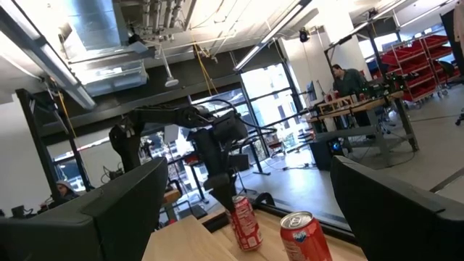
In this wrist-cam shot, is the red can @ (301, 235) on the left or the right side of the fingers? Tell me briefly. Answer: That's right.
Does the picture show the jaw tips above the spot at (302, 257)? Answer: Yes.
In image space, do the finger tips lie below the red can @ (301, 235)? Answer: No.
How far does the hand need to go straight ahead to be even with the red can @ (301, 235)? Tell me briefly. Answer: 7.2 in from the fingertips.
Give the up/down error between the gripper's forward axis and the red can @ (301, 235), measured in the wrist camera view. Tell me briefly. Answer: The red can @ (301, 235) is 8.6 in down.
